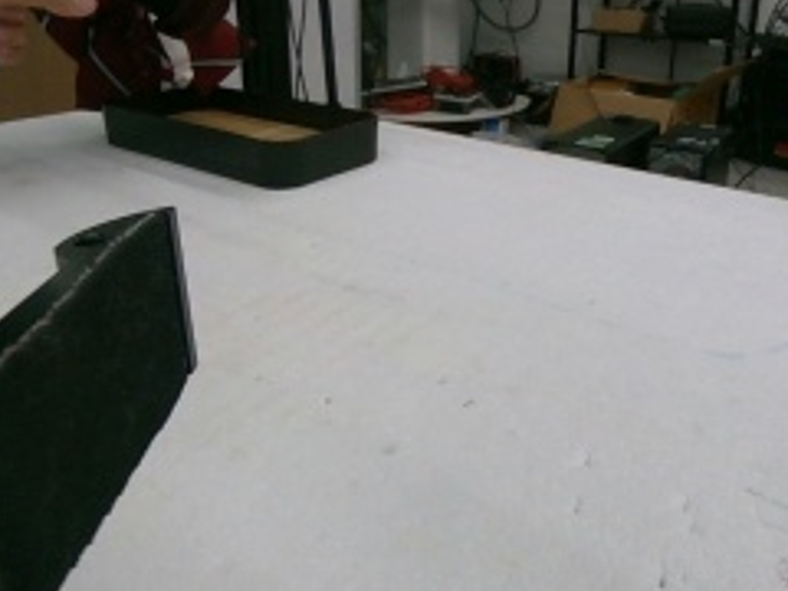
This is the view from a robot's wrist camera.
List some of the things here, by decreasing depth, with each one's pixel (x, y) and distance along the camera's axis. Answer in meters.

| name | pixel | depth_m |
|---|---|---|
| cardboard box | [609, 18] | 3.061 |
| cardboard box | [576, 103] | 2.744 |
| black tray | [310, 142] | 0.430 |

